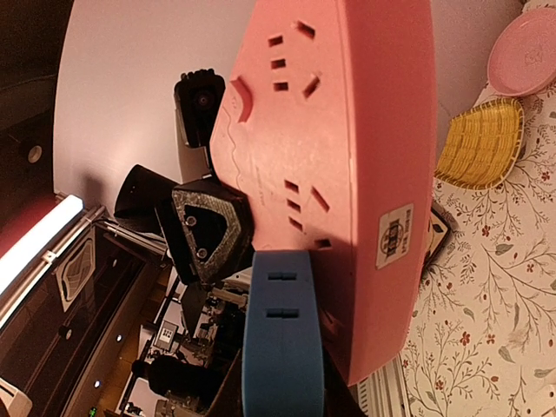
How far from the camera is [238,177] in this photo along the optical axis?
129 millimetres

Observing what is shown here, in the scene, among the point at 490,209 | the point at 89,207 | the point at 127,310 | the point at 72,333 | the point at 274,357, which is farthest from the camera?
the point at 127,310

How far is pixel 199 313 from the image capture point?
995 millimetres

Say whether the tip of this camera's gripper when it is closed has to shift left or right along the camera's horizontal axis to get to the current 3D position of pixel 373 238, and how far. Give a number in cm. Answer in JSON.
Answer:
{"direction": "right", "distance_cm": 2.2}

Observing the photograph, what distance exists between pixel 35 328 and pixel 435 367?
4.265m

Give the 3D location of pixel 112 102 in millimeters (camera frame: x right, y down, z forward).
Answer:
(-402, -250, 606)

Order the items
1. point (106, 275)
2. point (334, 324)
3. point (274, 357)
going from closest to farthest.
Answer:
point (274, 357), point (334, 324), point (106, 275)

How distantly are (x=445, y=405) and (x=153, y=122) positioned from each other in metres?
0.774

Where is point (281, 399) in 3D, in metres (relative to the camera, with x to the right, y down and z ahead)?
(0.000, 0.041, 0.054)

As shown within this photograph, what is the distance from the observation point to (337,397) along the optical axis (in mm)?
63

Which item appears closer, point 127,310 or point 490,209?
point 490,209

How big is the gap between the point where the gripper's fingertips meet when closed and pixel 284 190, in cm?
5.7

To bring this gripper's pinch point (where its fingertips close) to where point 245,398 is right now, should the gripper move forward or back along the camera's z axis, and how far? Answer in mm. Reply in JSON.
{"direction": "back", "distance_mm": 39}

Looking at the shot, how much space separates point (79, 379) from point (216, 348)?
2.519 m

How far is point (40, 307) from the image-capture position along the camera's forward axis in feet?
9.129

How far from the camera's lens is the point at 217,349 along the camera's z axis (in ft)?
10.509

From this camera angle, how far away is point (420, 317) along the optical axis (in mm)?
443

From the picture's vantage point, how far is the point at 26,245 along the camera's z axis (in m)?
0.498

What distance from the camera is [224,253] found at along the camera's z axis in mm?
154

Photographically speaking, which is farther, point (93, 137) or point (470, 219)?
point (93, 137)

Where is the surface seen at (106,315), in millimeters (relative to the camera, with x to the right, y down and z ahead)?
(-2898, 1820, 4155)

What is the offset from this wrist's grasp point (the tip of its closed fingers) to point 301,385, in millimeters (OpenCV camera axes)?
(3, -14, -37)

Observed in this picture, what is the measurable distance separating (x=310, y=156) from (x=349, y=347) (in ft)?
0.196

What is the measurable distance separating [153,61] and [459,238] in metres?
0.693

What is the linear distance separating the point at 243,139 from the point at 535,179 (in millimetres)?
419

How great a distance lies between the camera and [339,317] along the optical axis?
86mm

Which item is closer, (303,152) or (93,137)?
(303,152)
